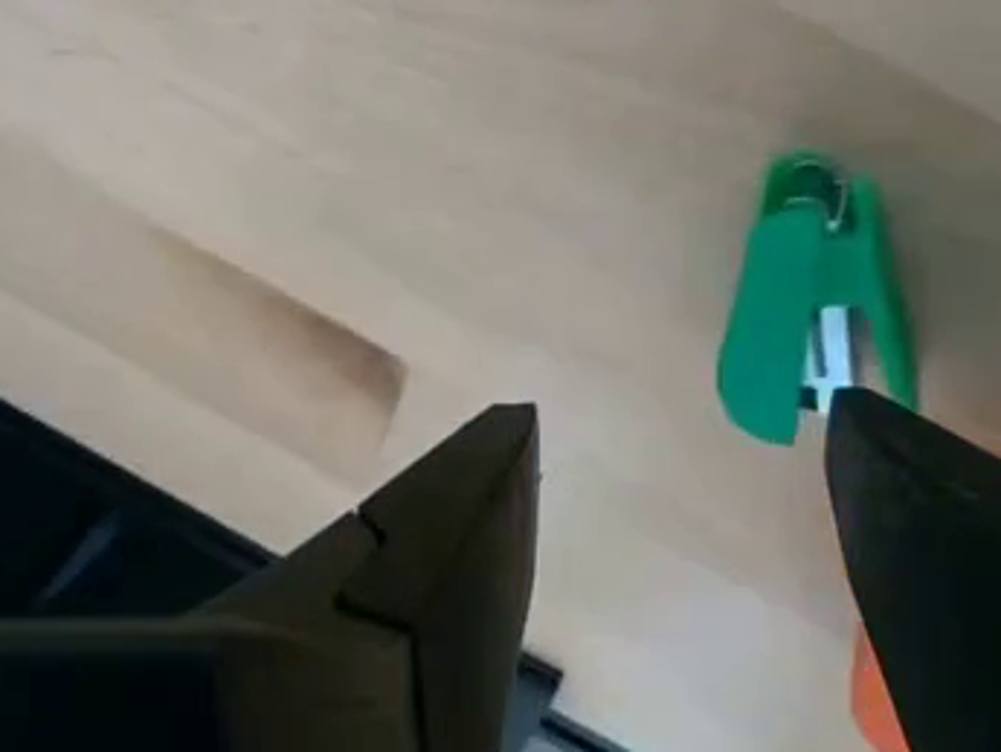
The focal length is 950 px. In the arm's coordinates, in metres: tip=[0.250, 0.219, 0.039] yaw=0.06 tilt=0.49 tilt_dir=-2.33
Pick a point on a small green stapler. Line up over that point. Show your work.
Small green stapler: pixel (810, 332)
Spot straight below the gripper: (728, 314)
Offset right in the image ≈ 0.010 m
Offset up in the image ≈ -0.002 m
Image right, in the arm's axes = (cos(yaw), sin(yaw)) = (cos(0.06), sin(0.06)) = (0.998, 0.060)
Image up, in the arm's axes = (-sin(yaw), cos(yaw)) = (-0.060, 0.998)
Move = offset right · image right + offset up · image up = 0.010 · (0.998, 0.060) + (-0.002) · (-0.060, 0.998) = (0.010, -0.001) m
New position = tip + move = (0.250, 0.219) + (0.010, -0.001) = (0.260, 0.218) m
Length of the move = √(0.010² + (-0.001)²) = 0.010 m
Lined up before moving (within 0.02 m)? 0.010 < 0.02, so yes
